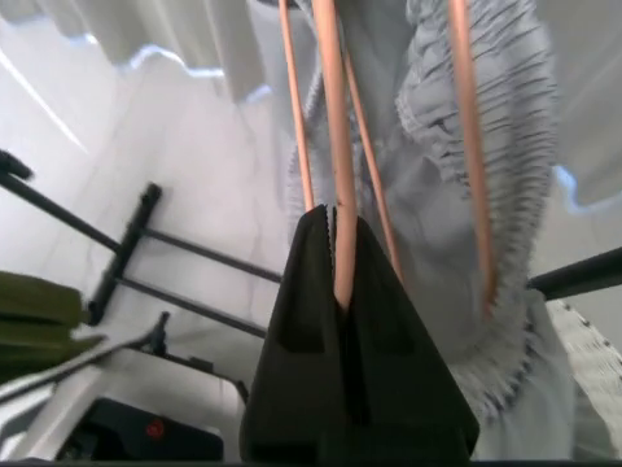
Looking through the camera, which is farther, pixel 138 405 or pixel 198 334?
pixel 198 334

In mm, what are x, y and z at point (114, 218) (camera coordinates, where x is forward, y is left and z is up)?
(1138, 549, 42)

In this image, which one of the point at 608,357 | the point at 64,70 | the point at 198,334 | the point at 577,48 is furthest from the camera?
the point at 64,70

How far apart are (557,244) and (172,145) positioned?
3.710 feet

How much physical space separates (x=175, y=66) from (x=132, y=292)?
27.82 inches

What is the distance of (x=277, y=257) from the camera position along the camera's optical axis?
3.653 feet

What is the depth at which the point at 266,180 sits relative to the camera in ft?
3.866

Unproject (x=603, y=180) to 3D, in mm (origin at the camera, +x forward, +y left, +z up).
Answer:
(1135, -784, 141)

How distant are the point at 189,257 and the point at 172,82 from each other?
1.841 feet

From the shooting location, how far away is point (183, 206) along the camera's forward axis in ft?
3.782

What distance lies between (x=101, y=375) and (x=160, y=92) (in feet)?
2.800

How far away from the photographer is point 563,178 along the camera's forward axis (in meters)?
1.193

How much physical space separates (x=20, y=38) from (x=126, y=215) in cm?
73.0

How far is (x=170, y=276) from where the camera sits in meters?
1.093

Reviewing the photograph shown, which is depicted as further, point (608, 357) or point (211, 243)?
point (211, 243)

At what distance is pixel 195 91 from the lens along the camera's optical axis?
4.120ft

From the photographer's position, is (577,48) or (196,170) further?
(196,170)

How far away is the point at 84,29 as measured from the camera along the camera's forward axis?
4.095ft

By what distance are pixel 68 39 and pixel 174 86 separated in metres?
0.397

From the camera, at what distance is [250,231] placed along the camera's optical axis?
113.5cm

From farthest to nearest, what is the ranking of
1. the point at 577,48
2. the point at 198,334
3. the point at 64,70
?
the point at 64,70, the point at 198,334, the point at 577,48

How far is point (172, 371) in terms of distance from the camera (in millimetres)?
788

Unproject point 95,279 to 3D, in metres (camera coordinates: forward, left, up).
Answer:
(1.088, 0.579, -0.123)
